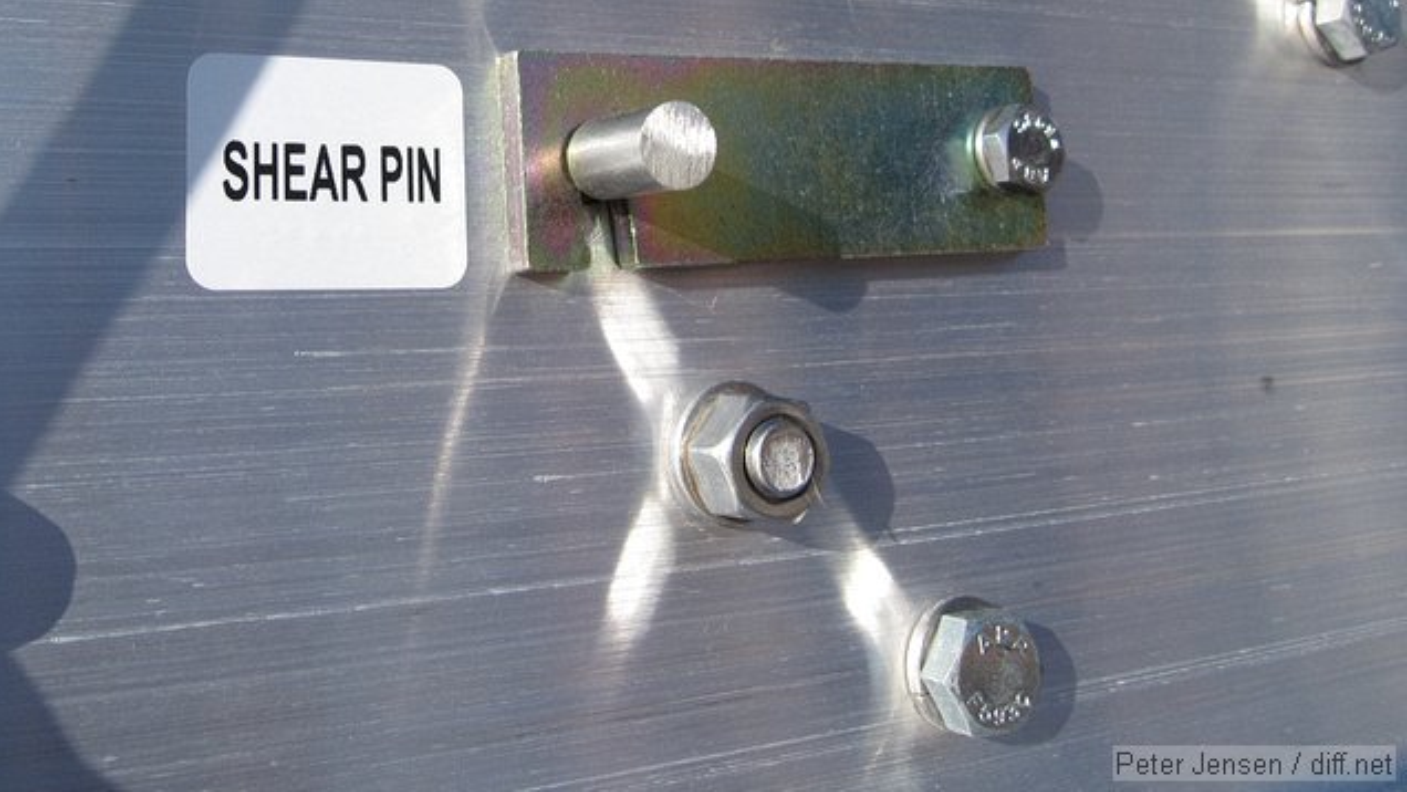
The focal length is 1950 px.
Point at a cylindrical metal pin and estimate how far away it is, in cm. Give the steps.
Location: (642, 153)
Edge pixels: (565, 167), (717, 138)
Span in the image = sqrt((717 - 565)**2 + (167 - 138)**2) = 155 px
Real span ~ 2.2 cm
Depth = focal length * real span / span in the image = 1950 * 2.2 / 155 = 27.7 cm
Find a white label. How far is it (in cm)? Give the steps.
Location: (324, 175)
Edge pixels: (191, 164), (465, 186)
Span in the image = sqrt((465 - 191)**2 + (186 - 164)**2) = 275 px
Real span ~ 4.0 cm
Depth = focal length * real span / span in the image = 1950 * 4.0 / 275 = 28.4 cm
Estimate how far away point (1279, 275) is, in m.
0.352
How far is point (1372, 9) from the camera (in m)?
0.365
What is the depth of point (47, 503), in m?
0.259
